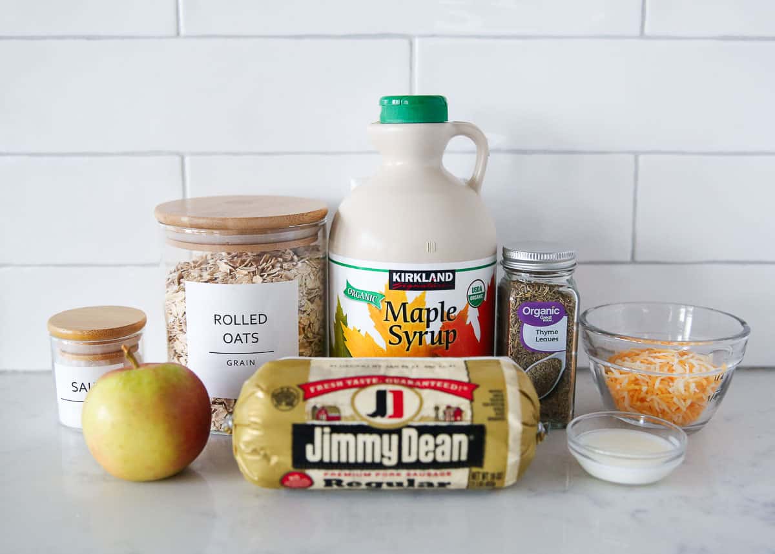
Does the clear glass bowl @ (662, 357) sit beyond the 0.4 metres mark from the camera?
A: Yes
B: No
A
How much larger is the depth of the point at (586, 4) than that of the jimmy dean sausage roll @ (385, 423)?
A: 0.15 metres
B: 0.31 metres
A
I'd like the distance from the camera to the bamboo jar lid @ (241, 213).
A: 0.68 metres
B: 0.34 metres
A
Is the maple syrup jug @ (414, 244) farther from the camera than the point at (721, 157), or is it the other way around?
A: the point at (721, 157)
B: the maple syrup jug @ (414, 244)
A
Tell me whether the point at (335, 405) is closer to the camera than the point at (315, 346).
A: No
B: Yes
B
